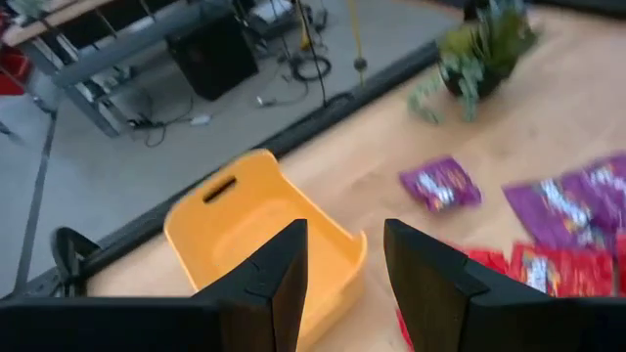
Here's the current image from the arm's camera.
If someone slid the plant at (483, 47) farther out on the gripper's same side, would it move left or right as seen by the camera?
Right
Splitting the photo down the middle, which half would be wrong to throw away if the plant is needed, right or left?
Right
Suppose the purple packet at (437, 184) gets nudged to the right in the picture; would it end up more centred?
No
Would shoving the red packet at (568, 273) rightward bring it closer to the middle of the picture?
No
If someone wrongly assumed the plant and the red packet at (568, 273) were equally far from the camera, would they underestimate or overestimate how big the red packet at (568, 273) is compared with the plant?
Overestimate
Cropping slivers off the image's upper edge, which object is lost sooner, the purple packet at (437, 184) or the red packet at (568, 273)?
The purple packet
